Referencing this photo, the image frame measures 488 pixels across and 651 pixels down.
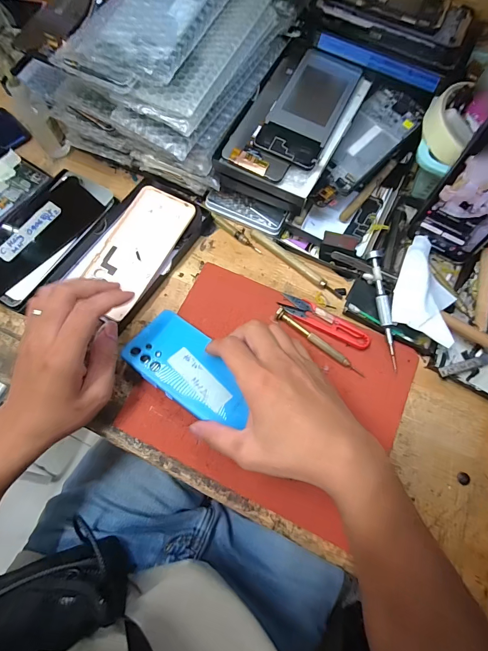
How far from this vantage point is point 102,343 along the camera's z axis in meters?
0.290

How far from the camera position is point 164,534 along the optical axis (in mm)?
404

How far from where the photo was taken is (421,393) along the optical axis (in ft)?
1.105

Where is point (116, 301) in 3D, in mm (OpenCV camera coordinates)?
(-108, -20, 276)

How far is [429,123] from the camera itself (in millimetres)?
329

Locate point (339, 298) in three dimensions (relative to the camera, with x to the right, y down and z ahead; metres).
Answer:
(0.106, -0.031, 0.368)

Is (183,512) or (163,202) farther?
(183,512)

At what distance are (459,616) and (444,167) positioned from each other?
14.68 inches

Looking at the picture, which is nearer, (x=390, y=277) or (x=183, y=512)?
(x=390, y=277)

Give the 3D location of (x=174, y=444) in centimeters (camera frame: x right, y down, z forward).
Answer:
(-6.8, 11.6, 32.1)

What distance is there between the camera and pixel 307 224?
1.235 feet

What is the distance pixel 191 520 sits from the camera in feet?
1.414

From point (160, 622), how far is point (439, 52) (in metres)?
0.612

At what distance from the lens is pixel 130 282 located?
1.216 feet

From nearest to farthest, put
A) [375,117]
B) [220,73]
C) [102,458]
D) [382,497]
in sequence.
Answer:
[382,497] → [220,73] → [375,117] → [102,458]

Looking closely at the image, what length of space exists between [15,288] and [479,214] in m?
0.491

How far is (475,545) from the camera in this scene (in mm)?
294

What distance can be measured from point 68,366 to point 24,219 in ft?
0.780

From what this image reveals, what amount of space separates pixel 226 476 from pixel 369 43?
1.527 ft

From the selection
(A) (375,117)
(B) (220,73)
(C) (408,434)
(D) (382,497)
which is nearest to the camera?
(D) (382,497)

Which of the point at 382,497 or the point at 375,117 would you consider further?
the point at 375,117

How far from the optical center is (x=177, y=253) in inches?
14.85

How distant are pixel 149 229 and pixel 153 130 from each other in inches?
4.19
